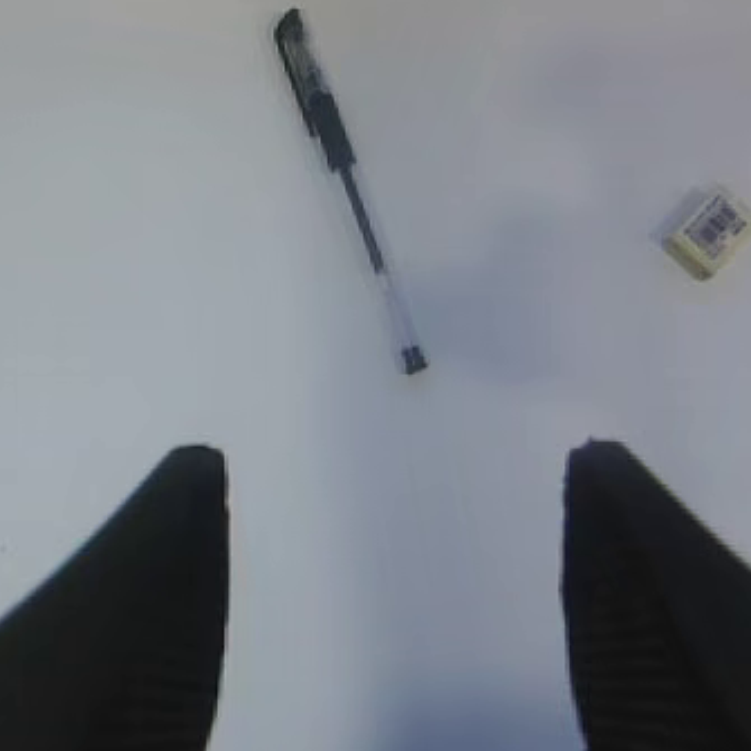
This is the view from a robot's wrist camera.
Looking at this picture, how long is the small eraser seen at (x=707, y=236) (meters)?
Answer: I make the small eraser seen at (x=707, y=236) about 0.035 m.
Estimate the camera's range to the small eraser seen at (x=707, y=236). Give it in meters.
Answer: It's about 0.429 m away.
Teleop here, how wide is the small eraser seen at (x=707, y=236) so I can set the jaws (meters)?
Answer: 0.022 m, roughly.
